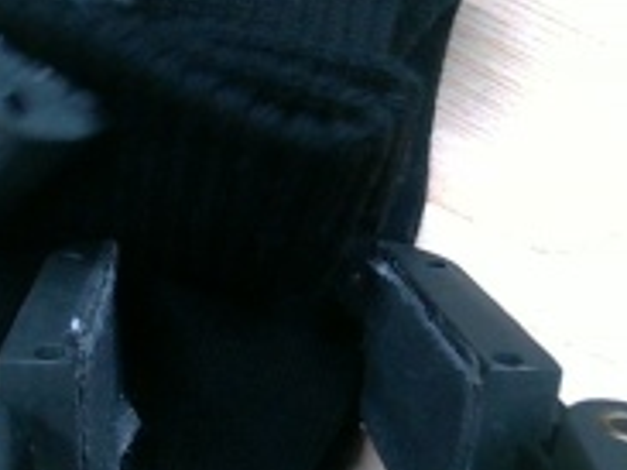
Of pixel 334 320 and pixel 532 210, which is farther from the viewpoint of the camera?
pixel 532 210

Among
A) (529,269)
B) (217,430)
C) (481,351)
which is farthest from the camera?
(529,269)

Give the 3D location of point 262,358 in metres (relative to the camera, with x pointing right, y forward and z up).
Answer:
(-0.006, 0.091, -0.015)

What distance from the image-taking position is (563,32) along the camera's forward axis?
0.533 ft

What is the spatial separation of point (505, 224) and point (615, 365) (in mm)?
28

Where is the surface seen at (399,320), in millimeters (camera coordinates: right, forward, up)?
(9, 82, -9)

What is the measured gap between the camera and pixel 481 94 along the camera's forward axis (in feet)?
0.492

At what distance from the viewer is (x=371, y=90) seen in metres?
0.072

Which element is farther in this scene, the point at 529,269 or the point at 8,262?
the point at 529,269

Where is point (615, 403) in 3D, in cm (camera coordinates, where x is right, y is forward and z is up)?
(2.4, 6.6, -1.4)

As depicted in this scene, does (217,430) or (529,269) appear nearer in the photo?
(217,430)

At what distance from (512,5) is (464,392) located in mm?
120

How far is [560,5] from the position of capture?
6.58 inches

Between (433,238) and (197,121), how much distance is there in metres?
0.064

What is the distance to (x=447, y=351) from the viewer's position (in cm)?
7.0

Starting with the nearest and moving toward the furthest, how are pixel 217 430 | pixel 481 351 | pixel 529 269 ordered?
pixel 481 351, pixel 217 430, pixel 529 269

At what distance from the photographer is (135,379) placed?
8.8 centimetres

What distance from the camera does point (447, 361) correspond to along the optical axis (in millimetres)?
69

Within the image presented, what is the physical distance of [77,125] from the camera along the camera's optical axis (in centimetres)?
7.4

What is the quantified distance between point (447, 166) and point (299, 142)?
7.3 centimetres

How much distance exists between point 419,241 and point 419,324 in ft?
0.172

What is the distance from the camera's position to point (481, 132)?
0.144 metres

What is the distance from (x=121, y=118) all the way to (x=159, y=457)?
4.0 centimetres
